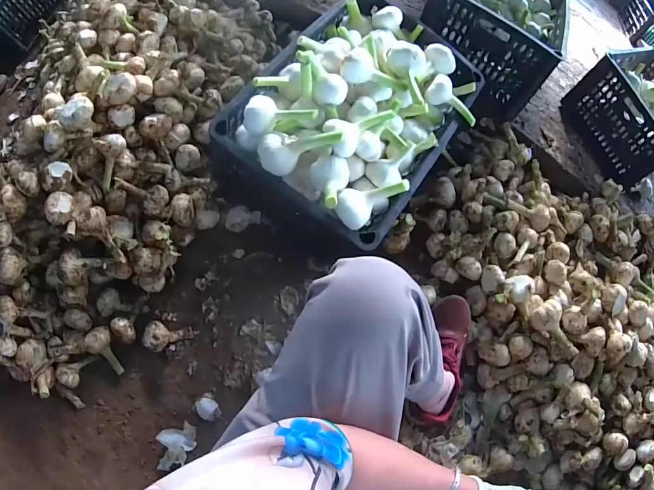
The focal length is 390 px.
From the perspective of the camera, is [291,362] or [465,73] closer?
[291,362]

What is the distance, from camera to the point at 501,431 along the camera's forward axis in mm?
703

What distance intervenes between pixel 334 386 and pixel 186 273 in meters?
0.496

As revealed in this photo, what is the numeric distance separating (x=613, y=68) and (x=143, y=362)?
1281 mm

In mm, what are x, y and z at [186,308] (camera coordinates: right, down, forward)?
(-268, 119, 706)

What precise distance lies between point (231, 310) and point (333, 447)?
0.492 metres

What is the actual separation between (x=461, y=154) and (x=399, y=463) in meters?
0.811

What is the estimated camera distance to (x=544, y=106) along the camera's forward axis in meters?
0.898

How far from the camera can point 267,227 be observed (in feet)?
2.535

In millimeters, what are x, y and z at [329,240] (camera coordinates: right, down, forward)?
(4, -8, 779)

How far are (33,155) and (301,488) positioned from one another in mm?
682

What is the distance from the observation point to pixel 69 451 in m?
0.577

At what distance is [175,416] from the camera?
2.096 ft

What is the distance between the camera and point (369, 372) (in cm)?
33.5

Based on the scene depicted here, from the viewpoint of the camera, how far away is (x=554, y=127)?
878 mm

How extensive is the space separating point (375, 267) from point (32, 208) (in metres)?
0.600

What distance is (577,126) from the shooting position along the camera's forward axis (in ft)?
2.948

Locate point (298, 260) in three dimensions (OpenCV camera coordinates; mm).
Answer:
(-56, 31, 762)

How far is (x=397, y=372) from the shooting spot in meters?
0.348
